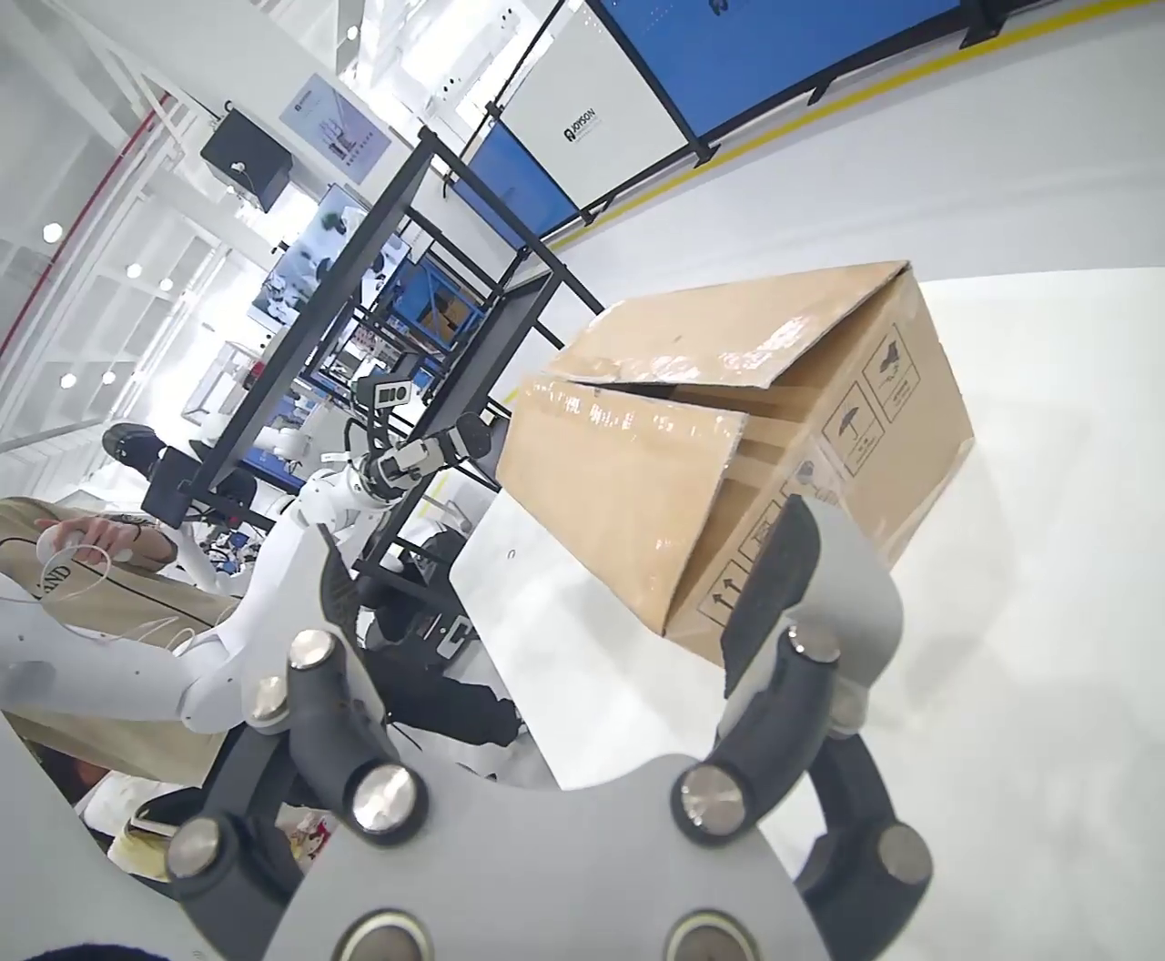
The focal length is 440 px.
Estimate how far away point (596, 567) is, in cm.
28.9
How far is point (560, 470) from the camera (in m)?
0.363
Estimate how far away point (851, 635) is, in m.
0.077
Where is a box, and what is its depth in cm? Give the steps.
Location: (661, 445)
Endpoints: (563, 543), (934, 329)
Span in pixels = sqrt((934 - 563)**2 + (543 - 329)**2) = 428 px
True span ~ 27.2 cm
Distance = focal length * true span / span in pixels = 440 * 27.2 / 428 = 28.0 cm
